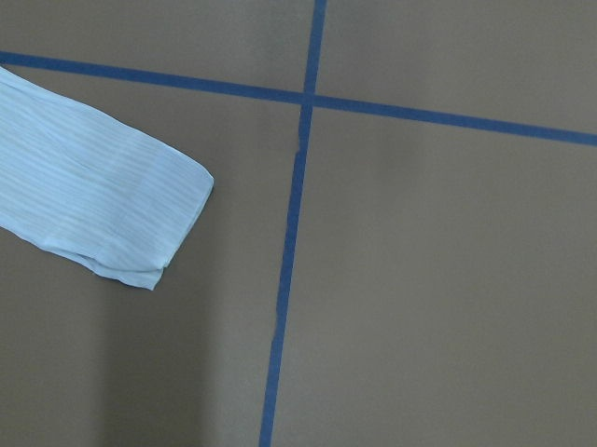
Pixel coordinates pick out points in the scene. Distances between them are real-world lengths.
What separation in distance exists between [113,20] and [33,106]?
0.316 ft

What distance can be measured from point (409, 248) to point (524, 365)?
0.473ft

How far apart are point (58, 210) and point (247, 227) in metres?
0.153

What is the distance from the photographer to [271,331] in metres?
0.361

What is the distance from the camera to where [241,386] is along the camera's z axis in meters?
0.359

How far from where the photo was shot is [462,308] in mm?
370

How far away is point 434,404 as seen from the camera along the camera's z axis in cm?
36.9

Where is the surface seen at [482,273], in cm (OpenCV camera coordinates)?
(15.7, 4.4, 37.1)

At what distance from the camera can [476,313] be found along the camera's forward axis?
37.1 centimetres

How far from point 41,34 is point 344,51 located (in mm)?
251

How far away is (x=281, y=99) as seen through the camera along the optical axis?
1.187 ft

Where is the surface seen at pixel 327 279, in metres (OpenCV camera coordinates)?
(0.024, 0.049, 0.364)

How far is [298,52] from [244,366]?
267 mm

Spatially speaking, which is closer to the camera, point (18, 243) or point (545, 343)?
point (18, 243)

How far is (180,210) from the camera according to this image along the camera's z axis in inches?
13.96

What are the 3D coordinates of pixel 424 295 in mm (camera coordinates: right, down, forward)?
(107, 63, 368)

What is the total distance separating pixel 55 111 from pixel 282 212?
20.3 centimetres

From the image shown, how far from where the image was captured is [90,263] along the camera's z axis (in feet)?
1.149

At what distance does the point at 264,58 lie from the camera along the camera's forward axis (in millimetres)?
361
